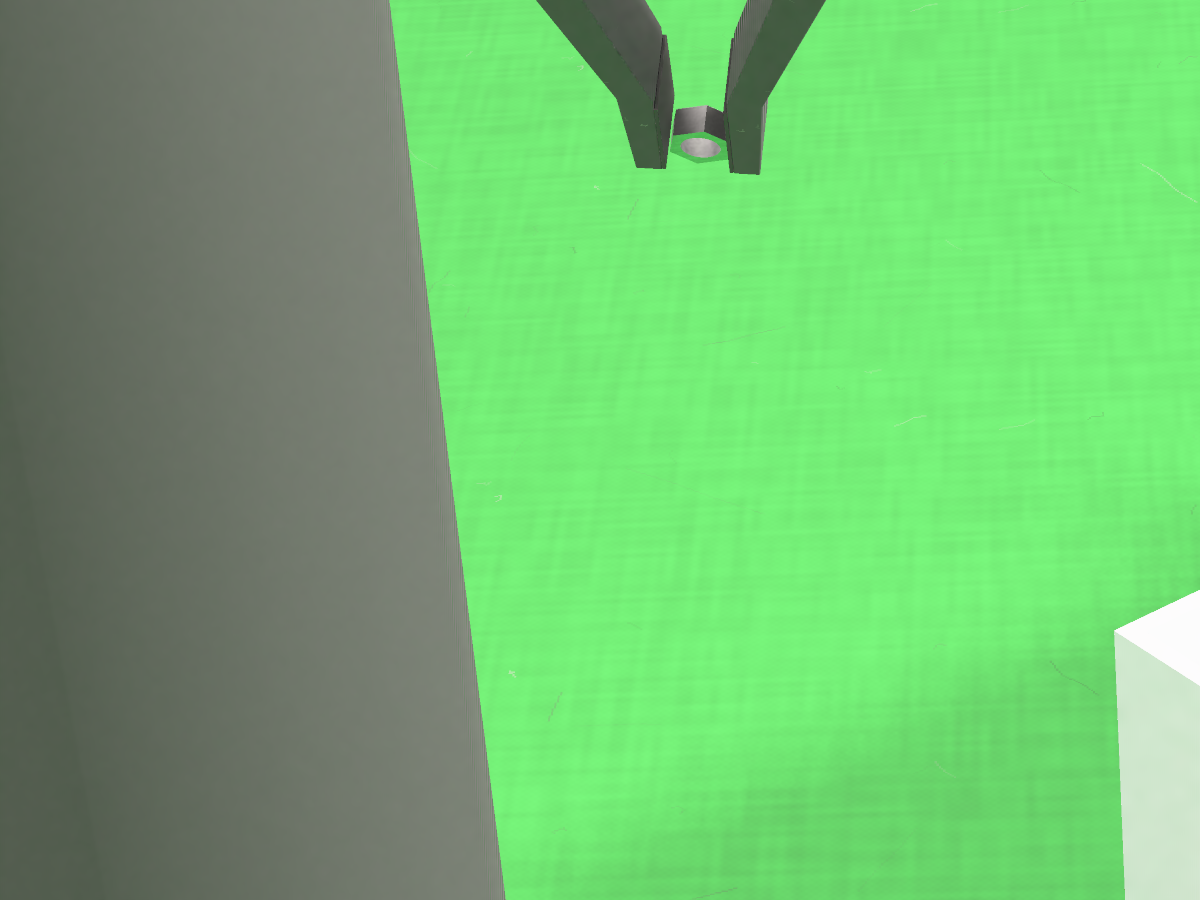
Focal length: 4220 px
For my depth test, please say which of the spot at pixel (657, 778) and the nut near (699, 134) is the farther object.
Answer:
The spot at pixel (657, 778)
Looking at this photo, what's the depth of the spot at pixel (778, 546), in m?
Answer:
~1.230 m
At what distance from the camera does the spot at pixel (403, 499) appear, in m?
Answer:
~0.374 m
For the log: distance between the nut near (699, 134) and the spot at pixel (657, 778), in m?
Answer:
~0.275 m
